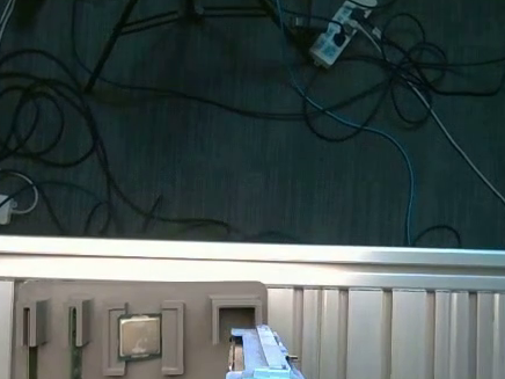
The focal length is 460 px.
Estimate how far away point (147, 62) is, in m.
1.224
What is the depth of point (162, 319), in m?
0.374
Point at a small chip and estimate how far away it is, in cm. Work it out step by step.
Location: (140, 332)
Edge pixels: (139, 315), (139, 358)
Span in the image = 358 - 315 = 43 px
Real span ≈ 3.5 cm
Depth = focal length · real span / span in the image = 460 · 3.5 / 43 = 37.4 cm
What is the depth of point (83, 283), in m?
0.381
